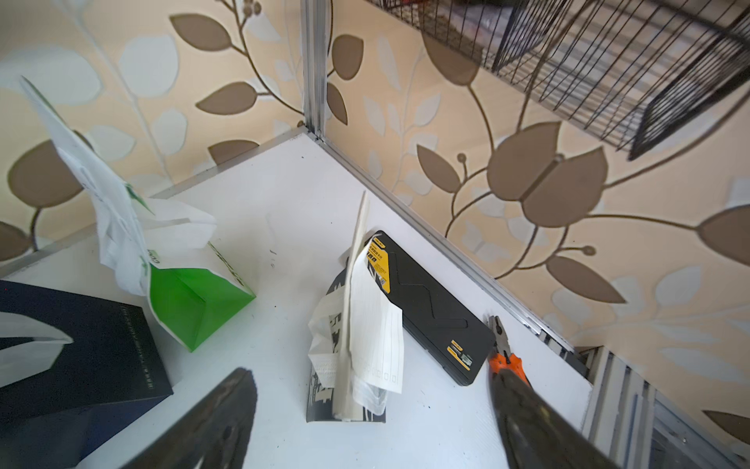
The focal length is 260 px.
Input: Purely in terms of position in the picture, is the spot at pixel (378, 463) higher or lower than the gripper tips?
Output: lower
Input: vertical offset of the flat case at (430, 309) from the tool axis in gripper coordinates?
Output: down: 18.8 centimeters
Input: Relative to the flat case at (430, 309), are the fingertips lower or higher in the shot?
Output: lower
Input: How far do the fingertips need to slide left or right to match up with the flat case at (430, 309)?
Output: right: 8.6 centimeters
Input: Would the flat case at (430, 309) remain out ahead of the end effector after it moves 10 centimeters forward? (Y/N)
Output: Y
